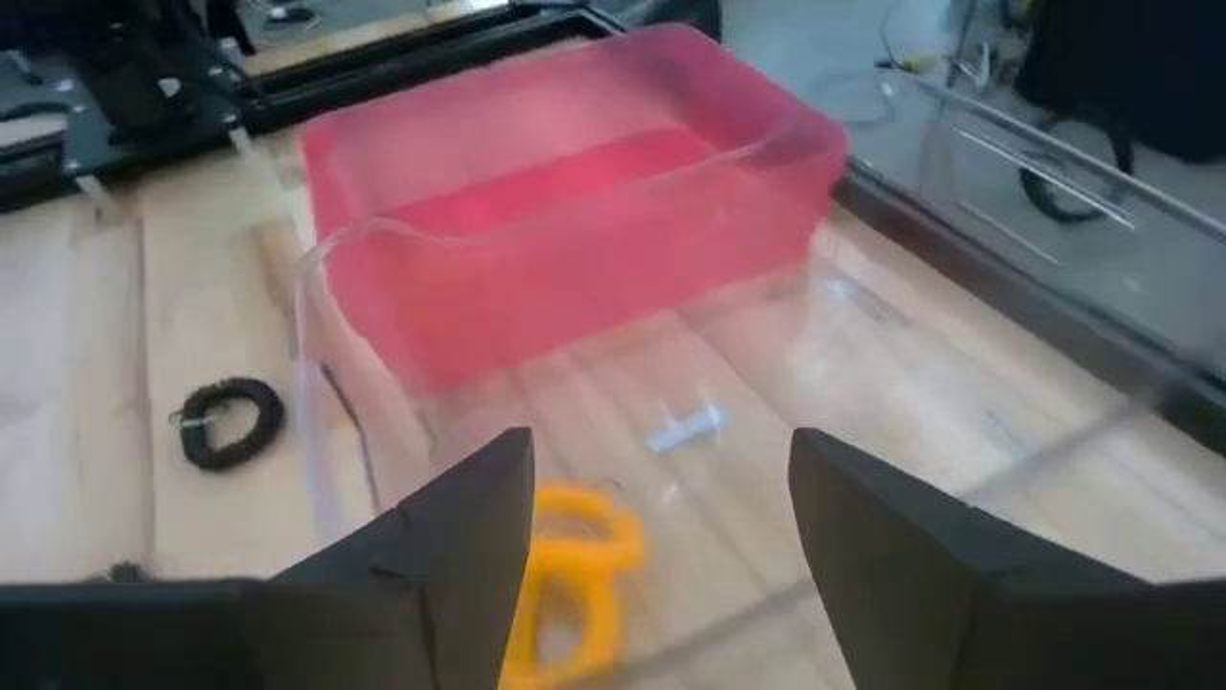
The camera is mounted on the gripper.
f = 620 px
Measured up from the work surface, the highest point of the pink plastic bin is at 84 mm.
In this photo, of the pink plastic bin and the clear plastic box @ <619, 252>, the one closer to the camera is the clear plastic box.
